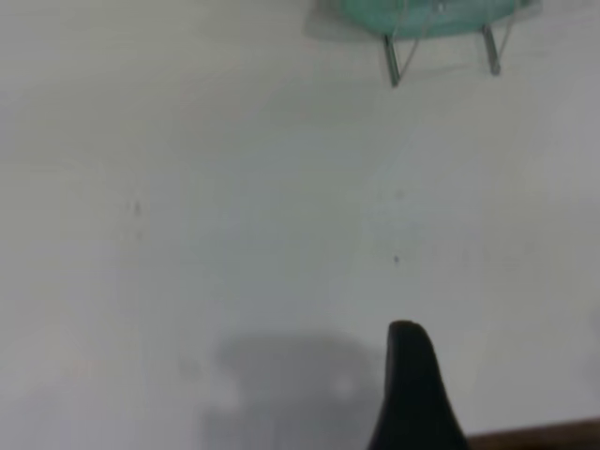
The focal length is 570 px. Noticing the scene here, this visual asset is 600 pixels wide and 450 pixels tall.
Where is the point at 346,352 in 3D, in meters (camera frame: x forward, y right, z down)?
(0.443, 0.031, 0.094)

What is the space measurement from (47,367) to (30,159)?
16.9 centimetres

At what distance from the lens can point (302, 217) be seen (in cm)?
46.4

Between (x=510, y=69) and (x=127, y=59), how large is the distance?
321 mm

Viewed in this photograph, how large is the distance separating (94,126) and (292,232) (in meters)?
0.190

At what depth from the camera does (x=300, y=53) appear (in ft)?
1.605

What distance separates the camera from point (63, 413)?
442 millimetres

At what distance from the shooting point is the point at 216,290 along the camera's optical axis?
17.93 inches

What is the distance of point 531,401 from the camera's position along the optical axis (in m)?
0.432

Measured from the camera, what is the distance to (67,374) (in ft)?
1.468

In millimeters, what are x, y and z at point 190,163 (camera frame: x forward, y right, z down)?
(475, -95, -56)

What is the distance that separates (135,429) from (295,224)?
7.83 inches

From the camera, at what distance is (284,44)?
49.1cm

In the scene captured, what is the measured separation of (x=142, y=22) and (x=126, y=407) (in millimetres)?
319

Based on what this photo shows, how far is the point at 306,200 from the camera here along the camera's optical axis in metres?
0.466

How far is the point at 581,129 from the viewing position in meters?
0.470

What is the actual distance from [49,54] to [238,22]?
0.537ft

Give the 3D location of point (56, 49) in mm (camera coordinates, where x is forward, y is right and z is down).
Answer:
(495, -213, -156)
